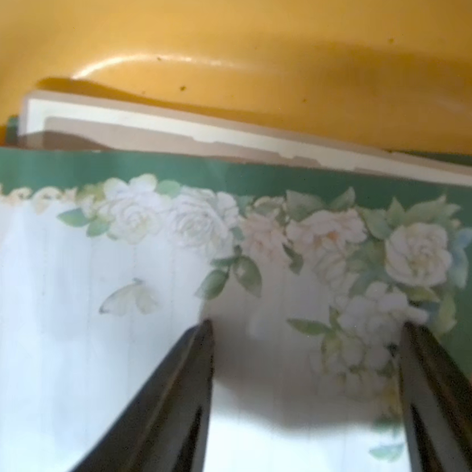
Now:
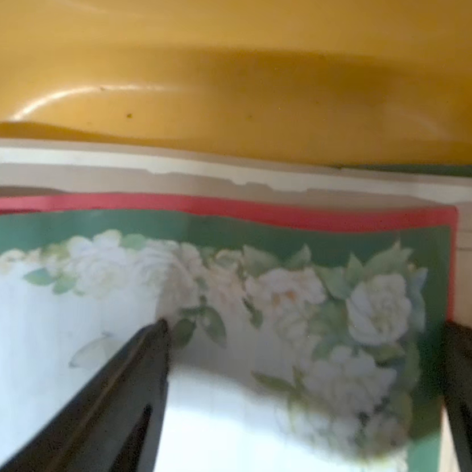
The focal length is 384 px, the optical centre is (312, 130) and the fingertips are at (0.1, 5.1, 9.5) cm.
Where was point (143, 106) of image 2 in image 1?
[197, 79]
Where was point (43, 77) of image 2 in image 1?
[102, 39]
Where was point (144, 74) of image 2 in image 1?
[202, 48]
